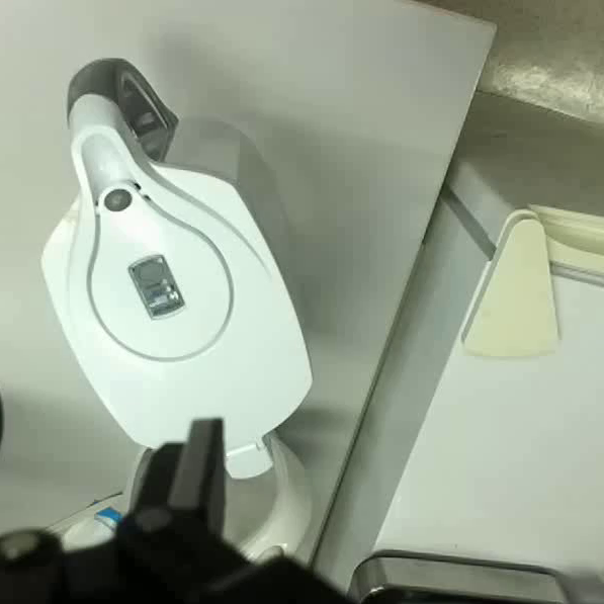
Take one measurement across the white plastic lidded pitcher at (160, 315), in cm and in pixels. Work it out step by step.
True span ≈ 14.5 cm
Edges: (64, 330), (293, 296)
Span in the image = √((293 − 64)² + (330 − 296)²) = 232 px
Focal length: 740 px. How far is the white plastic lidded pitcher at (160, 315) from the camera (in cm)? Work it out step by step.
Distance from the camera = focal length × true span / span in the image = 740 × 14.5 / 232 = 46.2 cm
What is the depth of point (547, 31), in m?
1.395
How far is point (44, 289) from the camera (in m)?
0.770
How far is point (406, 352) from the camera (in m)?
0.770
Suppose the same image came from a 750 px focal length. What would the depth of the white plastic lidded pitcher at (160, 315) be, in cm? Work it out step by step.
Distance from the camera = focal length × true span / span in the image = 750 × 14.5 / 232 = 46.9 cm
